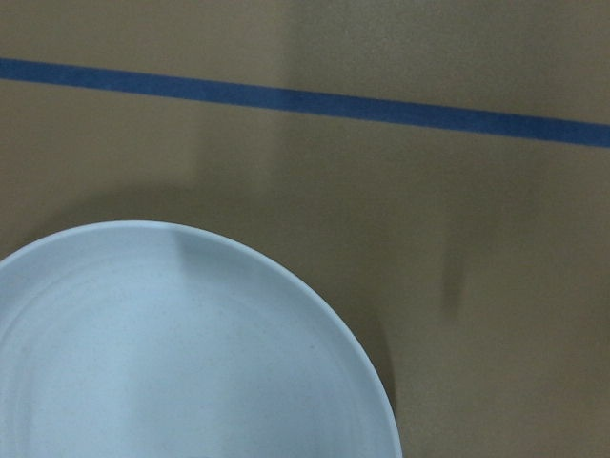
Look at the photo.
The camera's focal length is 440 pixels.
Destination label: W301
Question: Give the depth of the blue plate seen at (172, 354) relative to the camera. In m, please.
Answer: ~0.213 metres

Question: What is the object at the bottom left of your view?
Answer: It is a round, shallow dish, like a plate or bowl.

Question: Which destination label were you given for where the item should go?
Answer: The destination label is W301.

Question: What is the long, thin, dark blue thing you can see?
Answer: It is a straight blue stripe that looks like a line of tape on the surface.

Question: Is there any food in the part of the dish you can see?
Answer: No, it looks empty.

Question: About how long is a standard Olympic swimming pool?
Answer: 50 metres

